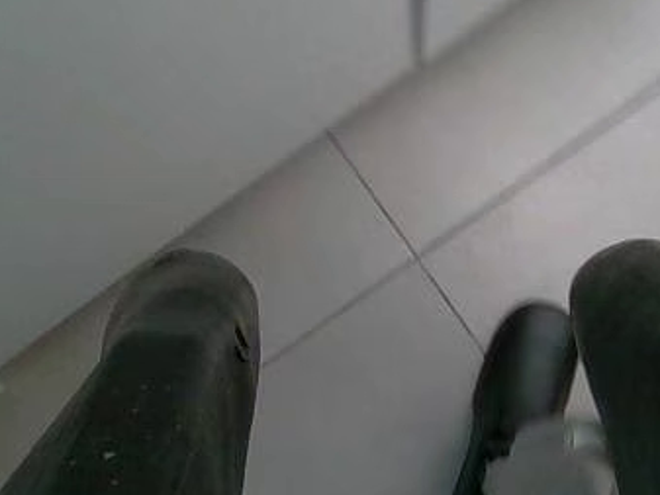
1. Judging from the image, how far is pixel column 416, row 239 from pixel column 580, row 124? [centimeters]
Roughly 15 cm
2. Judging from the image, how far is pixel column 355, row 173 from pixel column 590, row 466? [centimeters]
Roughly 33 cm
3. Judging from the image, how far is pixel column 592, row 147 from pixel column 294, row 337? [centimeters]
Roughly 27 cm
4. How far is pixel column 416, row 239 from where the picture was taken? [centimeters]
Roughly 62 cm
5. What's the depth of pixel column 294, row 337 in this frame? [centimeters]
Roughly 63 cm
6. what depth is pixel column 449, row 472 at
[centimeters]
Roughly 61 cm
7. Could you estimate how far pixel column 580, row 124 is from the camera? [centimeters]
Roughly 60 cm
